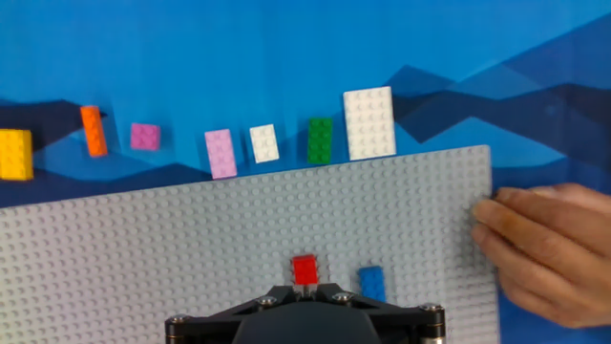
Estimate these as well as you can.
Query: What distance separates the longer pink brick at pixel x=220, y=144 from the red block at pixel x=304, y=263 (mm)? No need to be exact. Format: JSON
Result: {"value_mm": 103}
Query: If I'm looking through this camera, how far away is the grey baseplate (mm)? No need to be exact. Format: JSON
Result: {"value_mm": 313}
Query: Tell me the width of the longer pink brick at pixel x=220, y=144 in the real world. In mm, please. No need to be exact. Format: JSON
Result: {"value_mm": 18}
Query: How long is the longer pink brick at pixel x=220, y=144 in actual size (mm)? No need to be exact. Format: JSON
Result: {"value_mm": 32}
